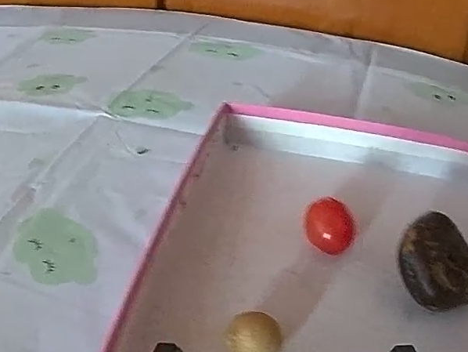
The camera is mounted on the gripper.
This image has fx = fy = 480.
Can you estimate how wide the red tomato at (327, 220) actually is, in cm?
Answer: The red tomato at (327, 220) is roughly 2.6 centimetres across.
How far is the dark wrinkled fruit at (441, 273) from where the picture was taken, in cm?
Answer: The camera is separated from the dark wrinkled fruit at (441, 273) by 21.5 centimetres.
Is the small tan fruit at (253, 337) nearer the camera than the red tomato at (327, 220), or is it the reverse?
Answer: Checking the small tan fruit at (253, 337) against the red tomato at (327, 220), the one with less depth is the small tan fruit.
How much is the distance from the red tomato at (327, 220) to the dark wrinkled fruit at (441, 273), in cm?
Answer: In the real scene, the red tomato at (327, 220) and the dark wrinkled fruit at (441, 273) are separated by 6.4 centimetres, point to point.
